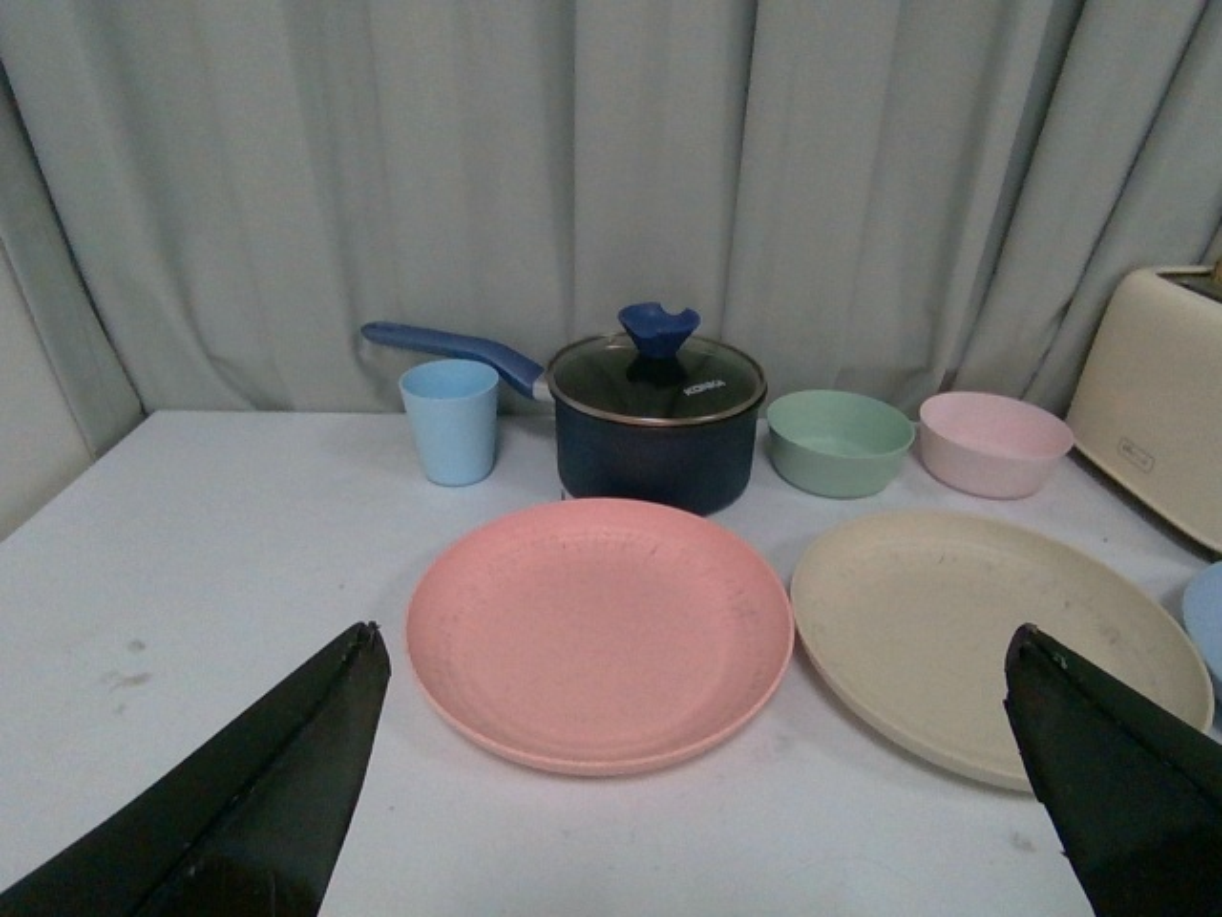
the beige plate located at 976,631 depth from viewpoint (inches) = 19
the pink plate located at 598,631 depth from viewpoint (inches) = 18
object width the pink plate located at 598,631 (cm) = 22
